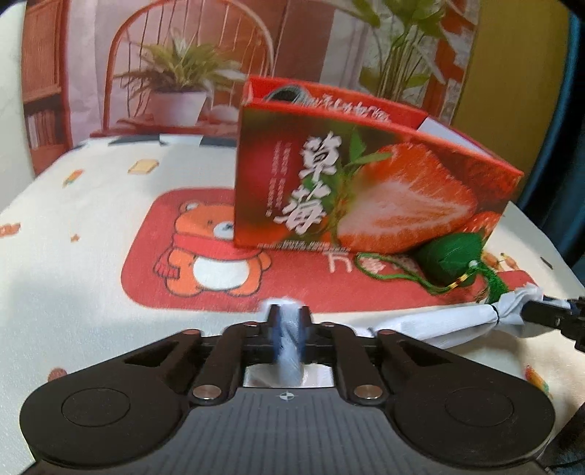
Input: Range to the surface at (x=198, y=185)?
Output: approximately 32.8 cm
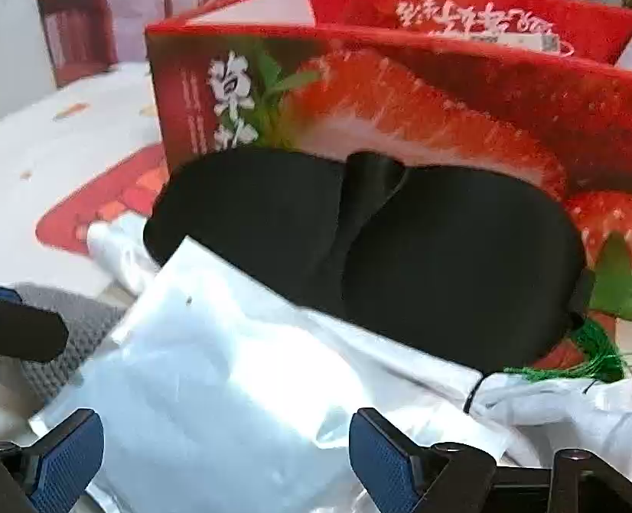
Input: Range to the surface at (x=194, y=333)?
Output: approximately 22.1 cm
